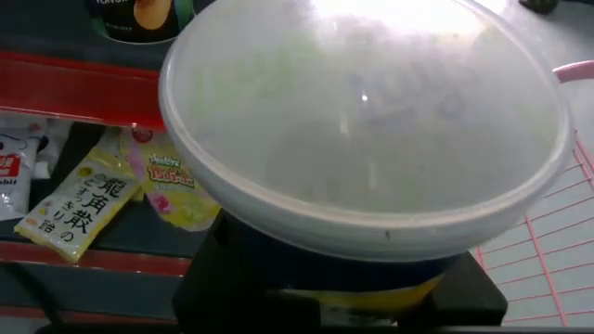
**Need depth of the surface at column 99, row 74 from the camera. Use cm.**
Estimated at 18.7 centimeters.

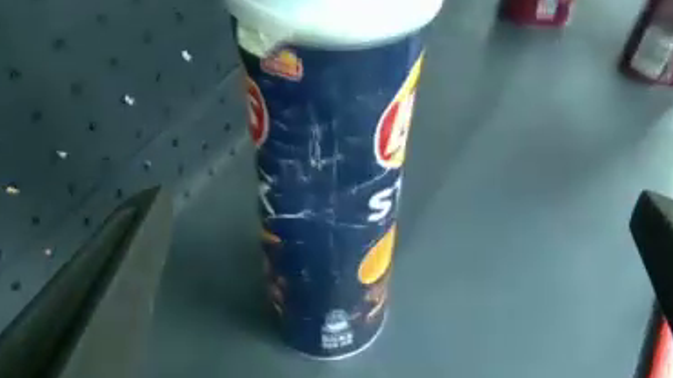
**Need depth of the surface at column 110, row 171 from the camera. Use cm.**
Estimated at 34.5 centimeters.

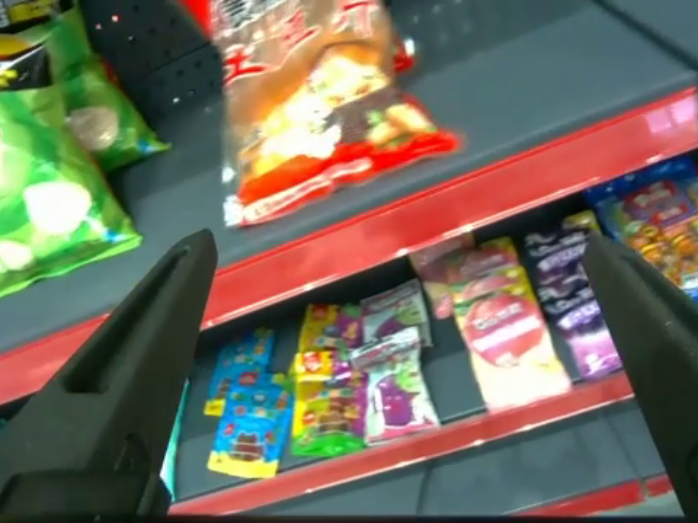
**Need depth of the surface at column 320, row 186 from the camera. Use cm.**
Estimated at 35.8 centimeters.

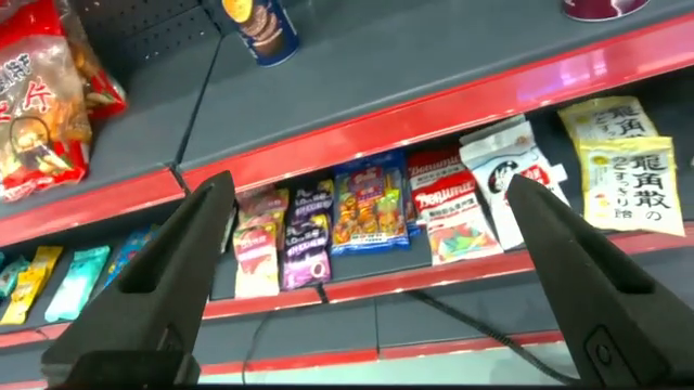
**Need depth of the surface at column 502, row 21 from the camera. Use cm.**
Estimated at 34.5 centimeters.

